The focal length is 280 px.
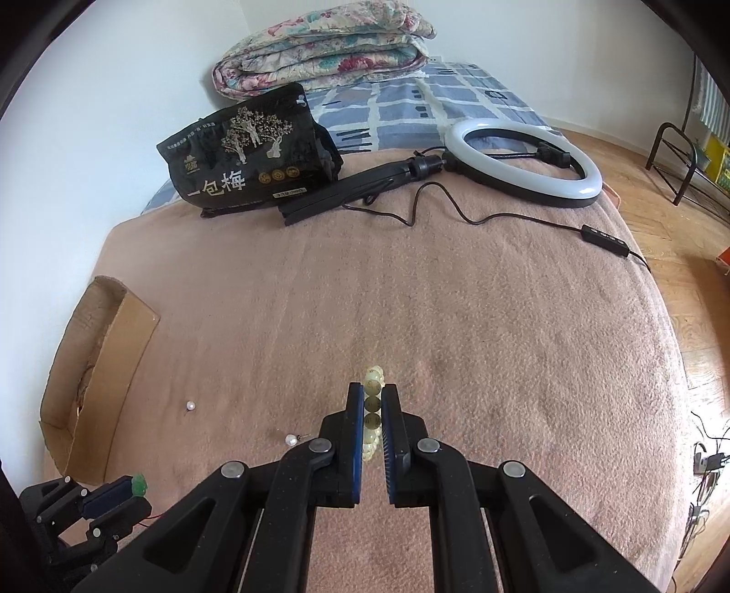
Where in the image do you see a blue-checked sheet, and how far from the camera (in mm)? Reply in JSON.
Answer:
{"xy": [437, 98], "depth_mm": 523}

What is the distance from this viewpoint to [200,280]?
0.299m

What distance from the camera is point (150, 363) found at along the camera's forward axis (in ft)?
0.821

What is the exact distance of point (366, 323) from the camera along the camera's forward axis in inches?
9.16

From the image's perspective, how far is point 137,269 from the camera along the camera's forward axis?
347mm

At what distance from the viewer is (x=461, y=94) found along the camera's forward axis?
0.549 meters

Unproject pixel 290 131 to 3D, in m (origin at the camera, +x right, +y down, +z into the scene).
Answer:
(-0.084, -0.203, 0.251)

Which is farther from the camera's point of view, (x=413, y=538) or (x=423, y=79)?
(x=423, y=79)

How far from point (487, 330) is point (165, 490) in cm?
32.9

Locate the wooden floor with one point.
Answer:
[703, 329]

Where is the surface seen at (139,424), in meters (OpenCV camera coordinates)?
(-0.248, 0.117, 0.214)

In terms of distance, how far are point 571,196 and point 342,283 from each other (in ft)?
0.958

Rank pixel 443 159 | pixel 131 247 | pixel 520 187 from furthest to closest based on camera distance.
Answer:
1. pixel 131 247
2. pixel 443 159
3. pixel 520 187

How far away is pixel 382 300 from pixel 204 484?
20.3 cm

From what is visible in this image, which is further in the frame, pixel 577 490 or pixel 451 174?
pixel 451 174

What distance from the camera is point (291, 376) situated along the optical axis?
0.219 m

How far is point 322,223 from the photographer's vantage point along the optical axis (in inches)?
12.02

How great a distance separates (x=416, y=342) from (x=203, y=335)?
212 millimetres

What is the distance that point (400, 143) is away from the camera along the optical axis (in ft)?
1.316
